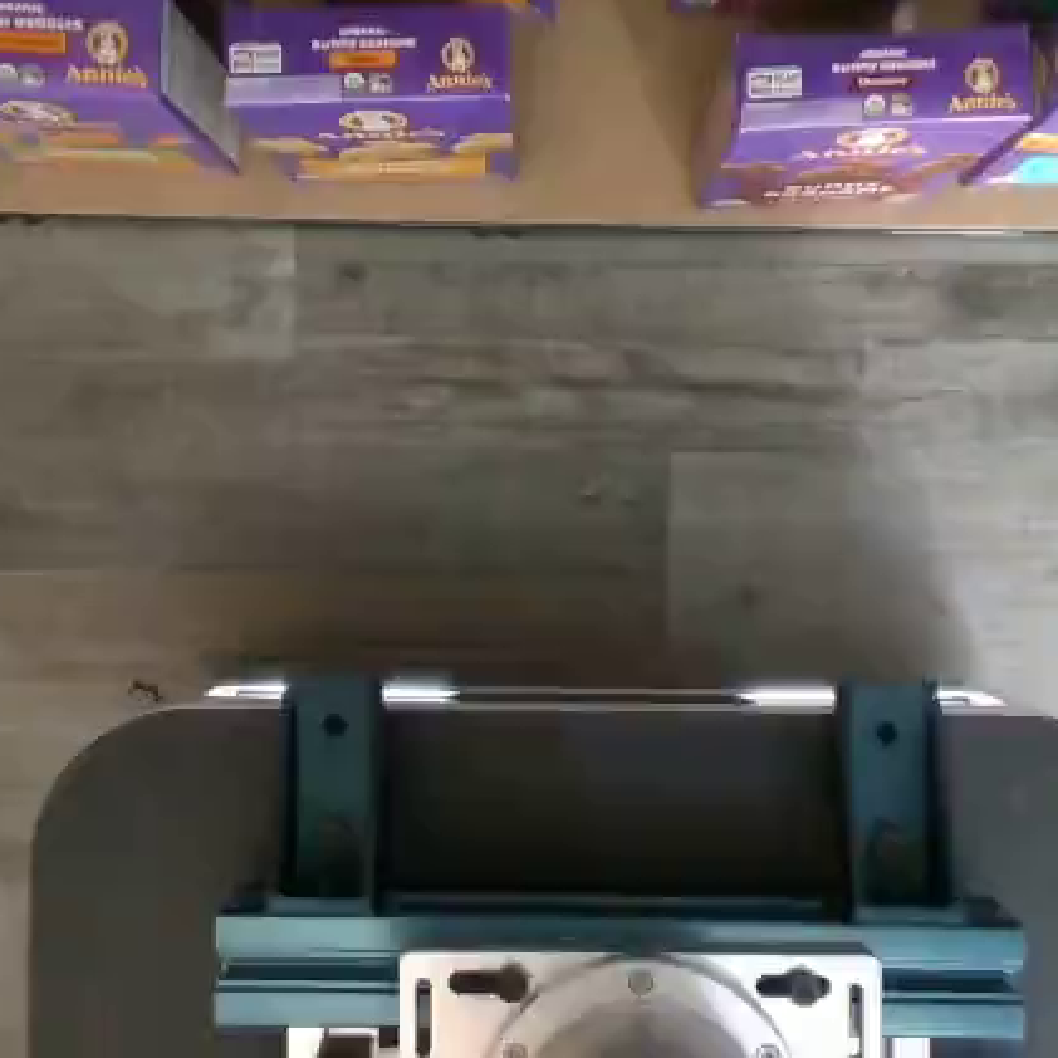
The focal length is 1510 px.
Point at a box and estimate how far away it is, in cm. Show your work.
Position in the image: (393, 91)
Edge pixels: (229, 96), (508, 92)
Apparent span = √((508 - 229)² + (96 - 92)²) = 279 px
Real span ≈ 13.5 cm
Depth = focal length · real span / apparent span = 1510 · 13.5 / 279 = 73.1 cm
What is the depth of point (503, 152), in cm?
85.3
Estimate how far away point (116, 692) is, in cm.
101.0
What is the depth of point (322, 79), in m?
0.731
